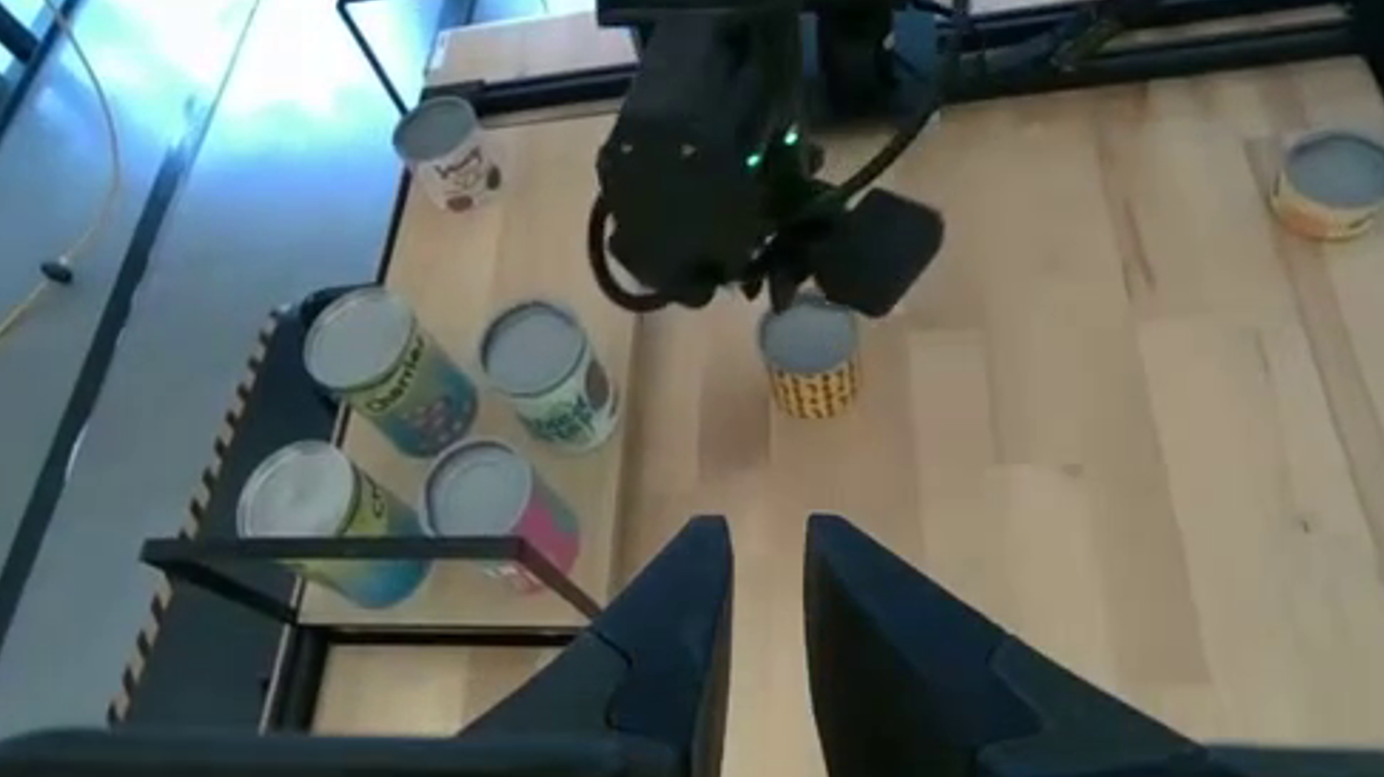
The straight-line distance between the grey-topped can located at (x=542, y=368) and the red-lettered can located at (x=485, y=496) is 8.0 cm.
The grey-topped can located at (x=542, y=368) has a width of 5.6 cm.
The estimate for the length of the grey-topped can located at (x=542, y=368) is 10.0 cm.
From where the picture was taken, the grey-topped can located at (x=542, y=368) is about 52.1 cm away.
